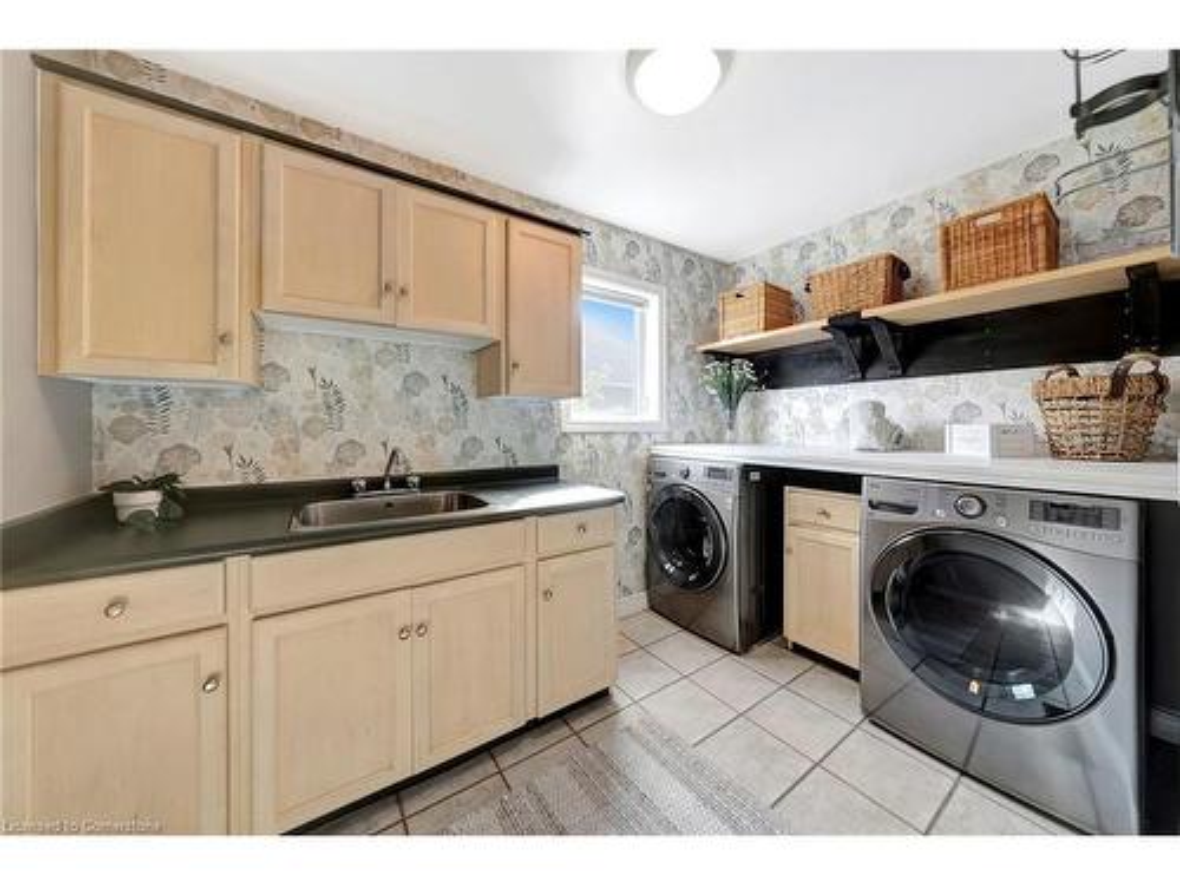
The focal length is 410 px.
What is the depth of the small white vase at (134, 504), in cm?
119.1
